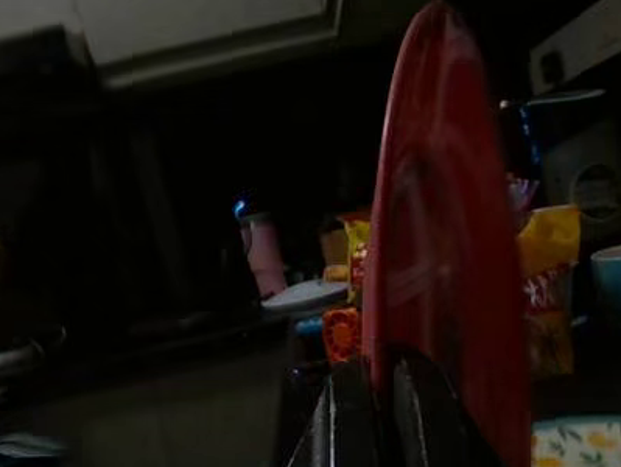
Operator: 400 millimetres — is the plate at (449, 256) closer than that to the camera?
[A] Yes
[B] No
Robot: [A] Yes
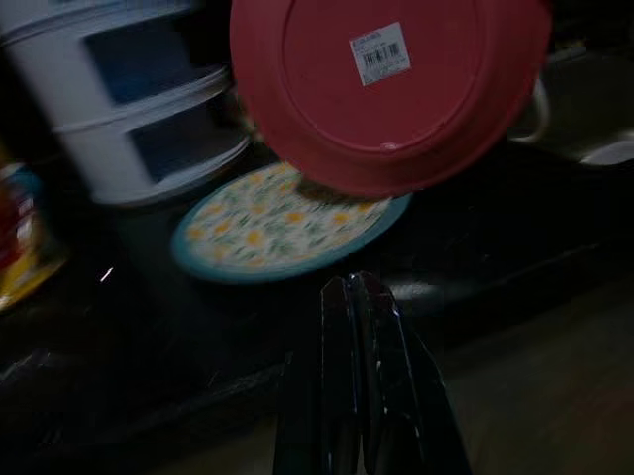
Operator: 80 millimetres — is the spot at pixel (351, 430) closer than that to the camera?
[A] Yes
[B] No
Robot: [A] Yes
